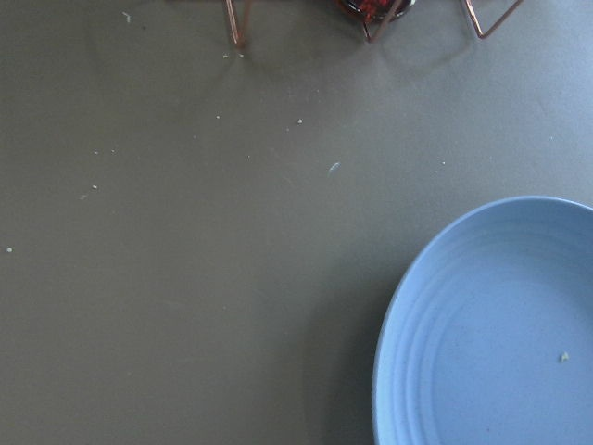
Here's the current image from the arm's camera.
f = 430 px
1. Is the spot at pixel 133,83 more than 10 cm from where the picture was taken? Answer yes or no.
Yes
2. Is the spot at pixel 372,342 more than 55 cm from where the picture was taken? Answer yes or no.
No
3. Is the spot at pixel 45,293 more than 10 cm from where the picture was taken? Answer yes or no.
Yes
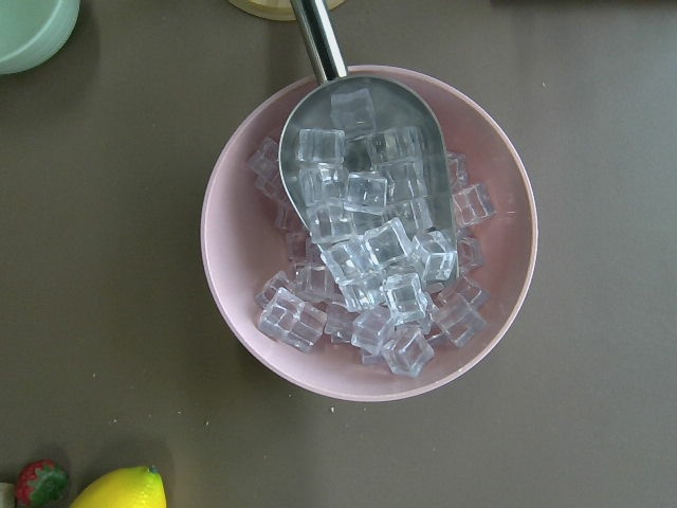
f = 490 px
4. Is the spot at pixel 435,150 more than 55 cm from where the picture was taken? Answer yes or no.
No
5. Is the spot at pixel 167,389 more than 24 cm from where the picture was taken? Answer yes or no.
Yes
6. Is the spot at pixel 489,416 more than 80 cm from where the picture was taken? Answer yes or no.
No
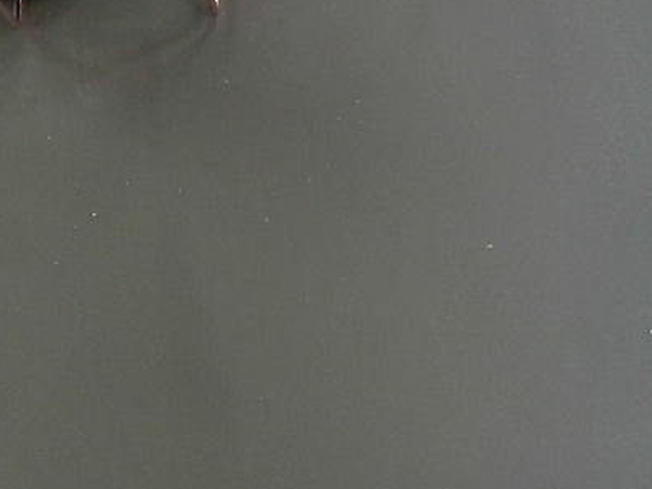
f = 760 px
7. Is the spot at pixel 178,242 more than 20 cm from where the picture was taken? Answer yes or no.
Yes
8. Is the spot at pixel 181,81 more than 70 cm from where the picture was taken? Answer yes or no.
No
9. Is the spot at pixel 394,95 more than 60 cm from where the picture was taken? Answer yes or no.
No
